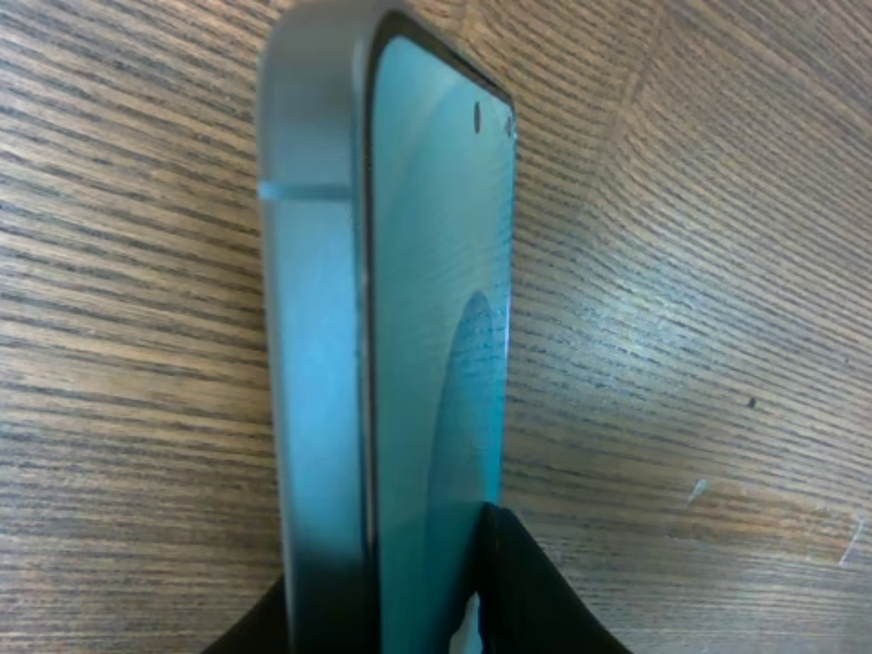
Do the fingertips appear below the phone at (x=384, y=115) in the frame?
Yes.
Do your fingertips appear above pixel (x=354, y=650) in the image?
Yes.
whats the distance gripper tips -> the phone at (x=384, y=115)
0.067 m.
